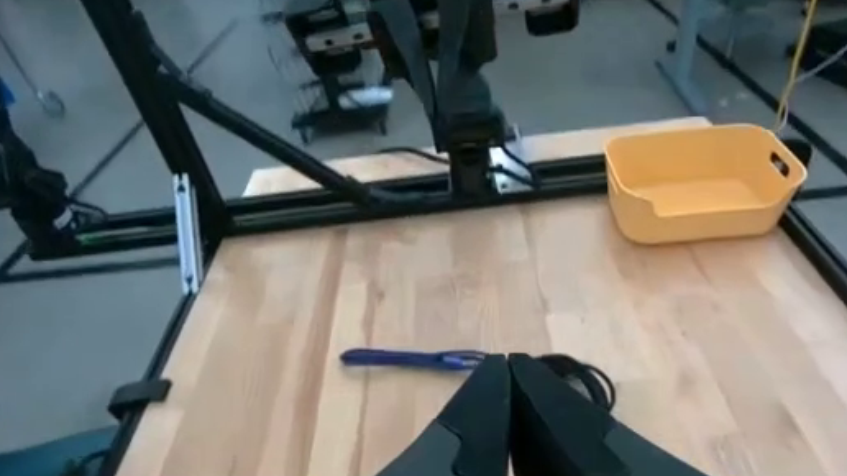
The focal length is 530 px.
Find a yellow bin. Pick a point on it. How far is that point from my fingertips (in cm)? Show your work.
Where the fingertips would meet: at (503, 372), depth ≈ 10.9 cm
Yellow bin: at (703, 181), depth ≈ 68.1 cm
Forward = object depth − fingertip depth = 68.1 − 10.9 = 57.2 cm
Right of the fingertips ≈ 31.4 cm
Down from the fingertips ≈ -14.9 cm
Total distance = √(forward² + right² + down²) = √(57.2² + 31.4² + (-14.9)²) = 66.9 cm
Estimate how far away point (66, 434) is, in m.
1.592
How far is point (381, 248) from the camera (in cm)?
67.9
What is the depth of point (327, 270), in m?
0.661
